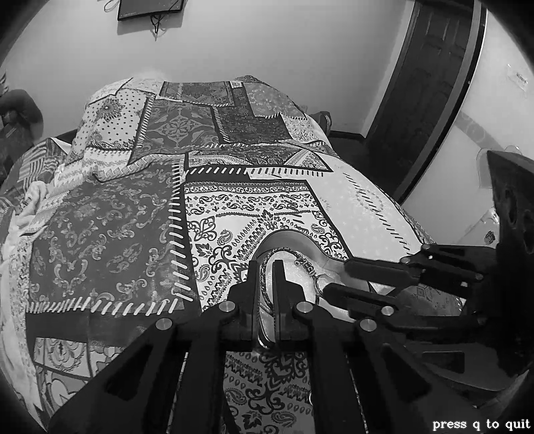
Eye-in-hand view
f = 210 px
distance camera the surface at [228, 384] Approximately 11.0cm.
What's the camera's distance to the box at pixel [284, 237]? 17.0cm from the camera.
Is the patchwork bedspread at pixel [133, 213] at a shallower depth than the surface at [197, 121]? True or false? True.
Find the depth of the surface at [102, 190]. 22.3cm.
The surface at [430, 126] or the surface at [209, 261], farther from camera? It would be the surface at [430, 126].
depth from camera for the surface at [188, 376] 4.3cm.
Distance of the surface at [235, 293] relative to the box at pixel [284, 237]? About 8.5cm apart.
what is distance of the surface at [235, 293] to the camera Looks like 9.2cm.
